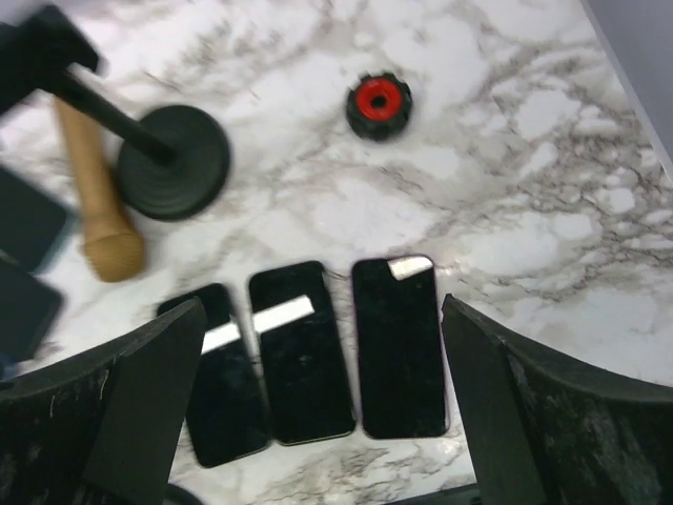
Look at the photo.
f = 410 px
Tell me whether the phone at (292, 312) is left or right of the end effector.
Left
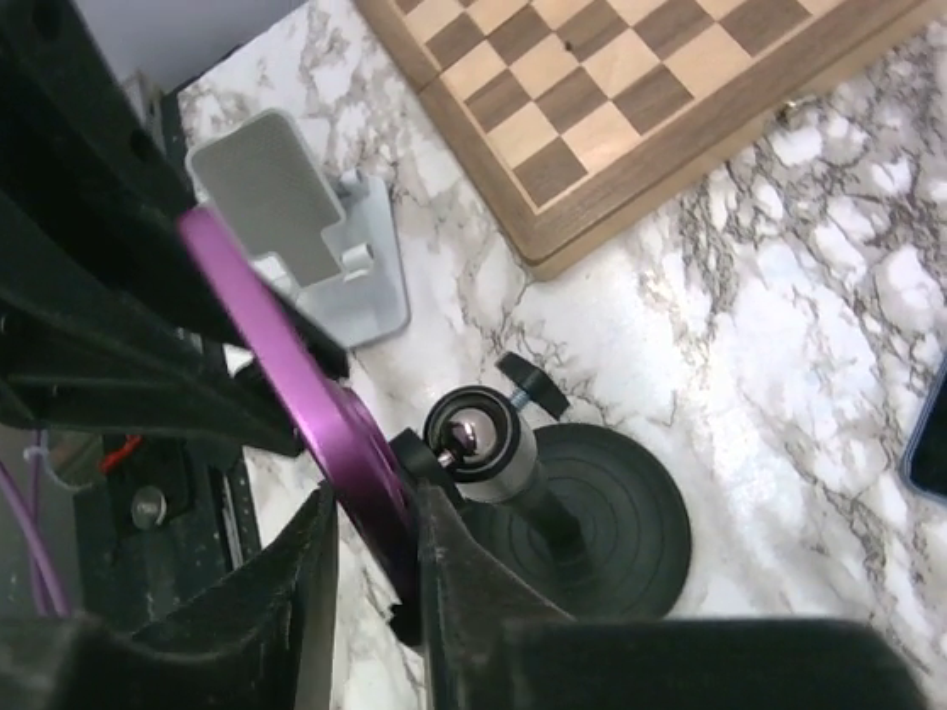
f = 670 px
Tell me whether the grey holder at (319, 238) is left or right of the end effector.
Left
